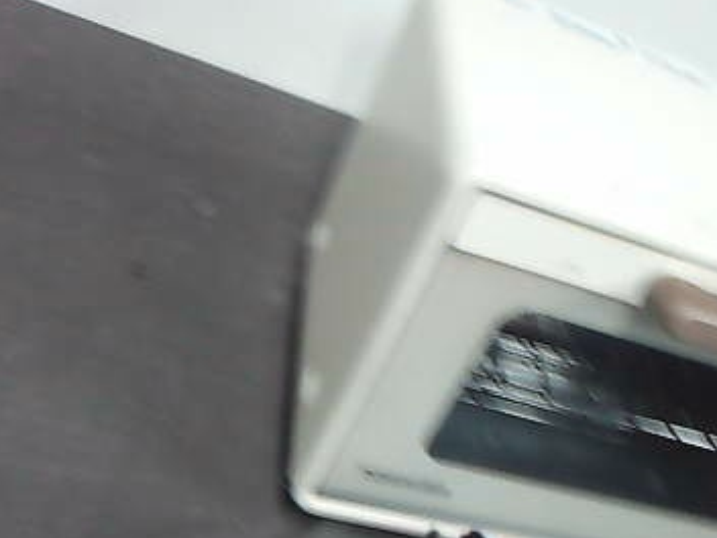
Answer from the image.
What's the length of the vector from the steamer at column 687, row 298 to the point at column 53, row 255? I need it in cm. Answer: 33.9
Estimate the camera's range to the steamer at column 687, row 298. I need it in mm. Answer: 307
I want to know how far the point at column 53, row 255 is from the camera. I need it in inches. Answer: 20.1
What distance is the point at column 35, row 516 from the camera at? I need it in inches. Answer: 15.0
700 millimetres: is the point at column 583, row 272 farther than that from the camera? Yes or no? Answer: no
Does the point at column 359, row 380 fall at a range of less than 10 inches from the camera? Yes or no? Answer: no
